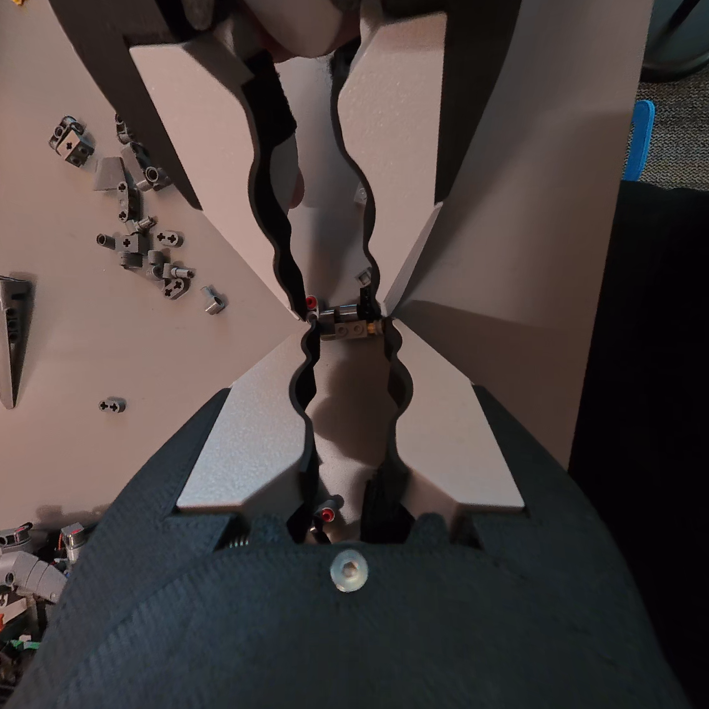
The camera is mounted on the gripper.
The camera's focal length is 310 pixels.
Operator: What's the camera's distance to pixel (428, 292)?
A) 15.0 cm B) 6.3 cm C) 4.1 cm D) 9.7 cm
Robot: A
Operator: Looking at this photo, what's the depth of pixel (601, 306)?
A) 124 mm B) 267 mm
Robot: B
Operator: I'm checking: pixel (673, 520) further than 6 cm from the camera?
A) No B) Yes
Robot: B
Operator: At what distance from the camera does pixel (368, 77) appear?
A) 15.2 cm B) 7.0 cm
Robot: B
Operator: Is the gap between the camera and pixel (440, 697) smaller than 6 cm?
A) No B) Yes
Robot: B
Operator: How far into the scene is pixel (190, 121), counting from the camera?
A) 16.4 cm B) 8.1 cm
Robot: B
